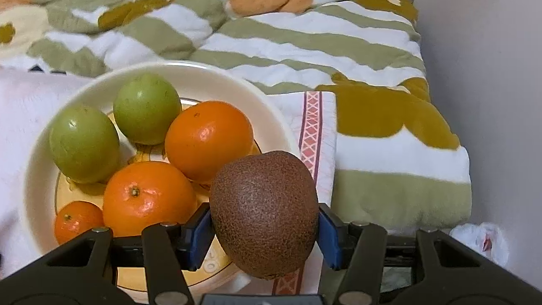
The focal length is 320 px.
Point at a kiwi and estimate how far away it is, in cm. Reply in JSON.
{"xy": [263, 199], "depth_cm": 12.0}
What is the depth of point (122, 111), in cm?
21.2
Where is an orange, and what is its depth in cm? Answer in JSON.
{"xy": [147, 194], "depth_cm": 16.3}
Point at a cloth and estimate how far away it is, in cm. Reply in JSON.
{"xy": [16, 103], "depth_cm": 25.7}
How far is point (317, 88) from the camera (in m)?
0.48
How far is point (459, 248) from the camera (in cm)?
7.2
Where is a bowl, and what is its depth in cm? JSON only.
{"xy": [46, 190], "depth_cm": 19.0}
